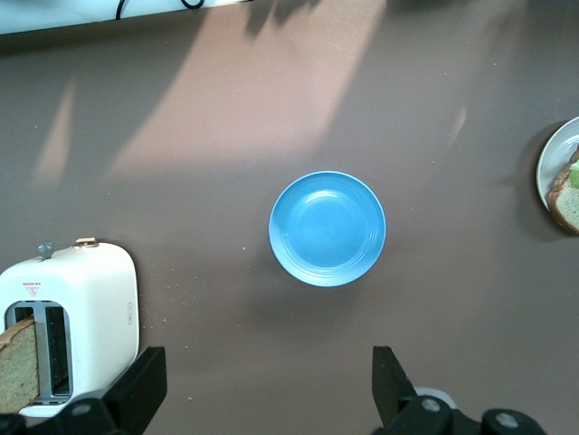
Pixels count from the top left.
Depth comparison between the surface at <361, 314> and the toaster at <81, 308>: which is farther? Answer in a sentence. Given the surface at <361, 314> and the toaster at <81, 308>, the farther one from the lens is the surface at <361, 314>.
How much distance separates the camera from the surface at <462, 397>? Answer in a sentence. Along the camera's viewing axis, the surface at <462, 397> is 0.649 m out.
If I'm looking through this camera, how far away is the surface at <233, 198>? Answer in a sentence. Judging by eye, the surface at <233, 198> is 0.620 m from the camera.
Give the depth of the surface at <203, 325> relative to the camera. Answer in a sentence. From the viewpoint of this photo, the surface at <203, 325> is 0.643 m away.
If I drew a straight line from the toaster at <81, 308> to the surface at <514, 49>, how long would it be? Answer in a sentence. Between the toaster at <81, 308> and the surface at <514, 49>, the distance is 0.792 m.
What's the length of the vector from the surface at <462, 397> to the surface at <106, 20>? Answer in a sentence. The surface at <462, 397> and the surface at <106, 20> are 0.927 m apart.
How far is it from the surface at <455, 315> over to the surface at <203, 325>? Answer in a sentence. In the real scene, the surface at <455, 315> and the surface at <203, 325> are separated by 0.462 m, point to point.
